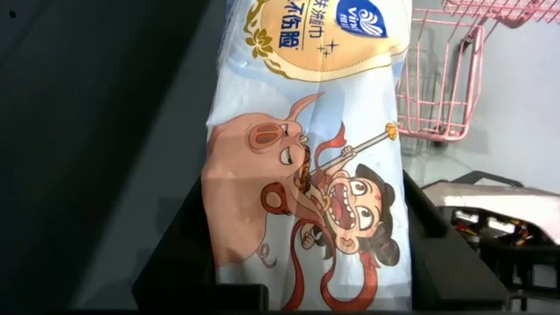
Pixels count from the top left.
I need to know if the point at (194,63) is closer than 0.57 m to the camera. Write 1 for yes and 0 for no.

1

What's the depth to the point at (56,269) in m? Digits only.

0.185

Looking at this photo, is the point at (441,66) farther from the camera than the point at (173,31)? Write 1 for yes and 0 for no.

1

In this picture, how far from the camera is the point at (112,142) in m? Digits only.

0.213

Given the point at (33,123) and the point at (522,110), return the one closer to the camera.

point at (33,123)

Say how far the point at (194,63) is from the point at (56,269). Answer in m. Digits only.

0.177

